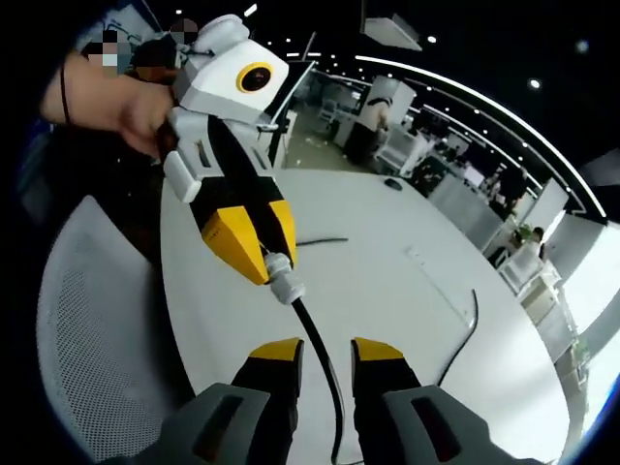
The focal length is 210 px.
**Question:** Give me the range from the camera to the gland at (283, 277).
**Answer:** The depth is 11.9 centimetres.

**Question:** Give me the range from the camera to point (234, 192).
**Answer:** The depth is 11.1 centimetres.

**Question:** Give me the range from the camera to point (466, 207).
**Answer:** The depth is 90.0 centimetres.

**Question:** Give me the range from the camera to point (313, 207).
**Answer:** The depth is 55.5 centimetres.

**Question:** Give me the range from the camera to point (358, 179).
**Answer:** The depth is 84.7 centimetres.

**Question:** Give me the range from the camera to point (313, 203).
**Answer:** The depth is 57.1 centimetres.

